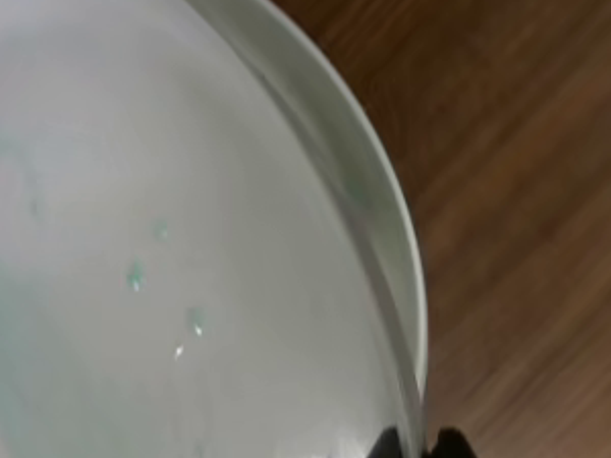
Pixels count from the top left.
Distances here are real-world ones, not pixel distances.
Question: Quick check: how far is the spot at (595, 330) from the spot at (591, 387)? Reply in plain English.
Answer: They're about 1.6 cm apart.

Question: Camera distance of the spot at (595, 330)? Reply in plain English.
Answer: 15.9 cm from the camera.

Question: Looking at this photo, would you say the spot at (591, 387) is nearer to the camera than the spot at (21, 253)? Yes or no?
Answer: no

Question: Give me the range from the camera to the spot at (455, 377). Reply in plain English.
Answer: 17.2 cm from the camera.

Question: Farther one, the spot at (45, 202) or the spot at (563, 330)? Reply in plain English.
Answer: The spot at (563, 330) is the more distant one.

